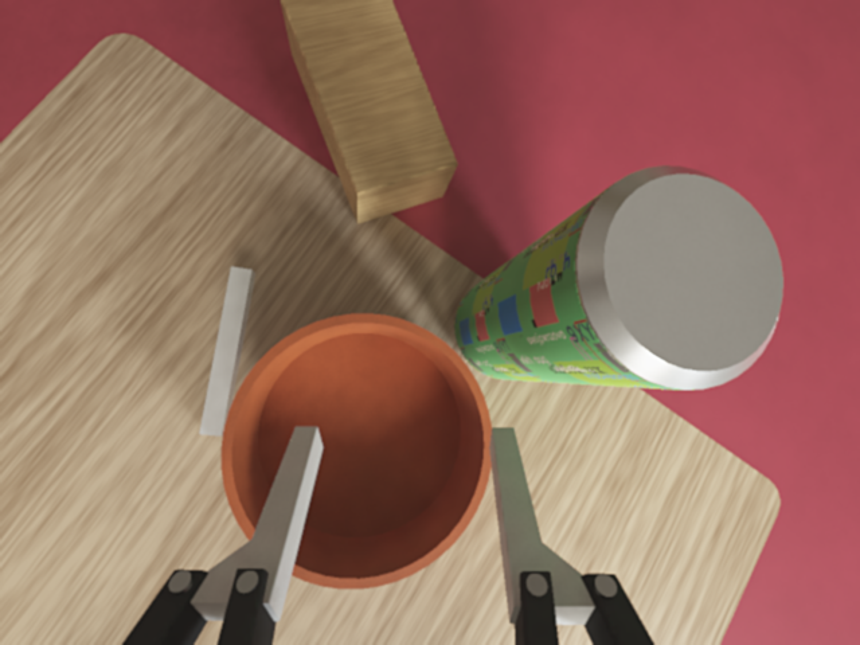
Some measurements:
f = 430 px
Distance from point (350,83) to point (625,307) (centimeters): 16.0
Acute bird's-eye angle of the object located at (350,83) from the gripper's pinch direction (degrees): 68
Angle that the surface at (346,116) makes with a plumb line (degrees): 90
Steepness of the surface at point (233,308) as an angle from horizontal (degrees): 0
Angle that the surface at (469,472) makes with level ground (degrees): 89
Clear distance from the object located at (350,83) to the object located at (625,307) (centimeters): 5.0
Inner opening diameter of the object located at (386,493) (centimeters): 9.7
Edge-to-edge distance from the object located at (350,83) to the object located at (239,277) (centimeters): 5.6
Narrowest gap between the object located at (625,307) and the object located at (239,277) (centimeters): 10.0
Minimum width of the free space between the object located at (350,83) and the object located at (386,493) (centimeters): 5.2
